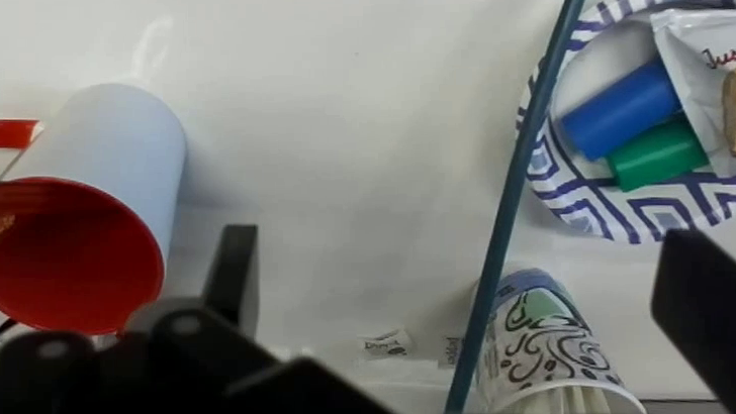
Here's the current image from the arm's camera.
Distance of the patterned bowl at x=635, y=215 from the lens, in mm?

424 millimetres

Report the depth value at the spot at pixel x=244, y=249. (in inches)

6 inches

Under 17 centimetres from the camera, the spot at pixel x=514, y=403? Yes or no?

No

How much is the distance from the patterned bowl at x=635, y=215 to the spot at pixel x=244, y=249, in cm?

33 centimetres

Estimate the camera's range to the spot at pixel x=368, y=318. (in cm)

50 centimetres

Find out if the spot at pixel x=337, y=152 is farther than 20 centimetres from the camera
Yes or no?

Yes

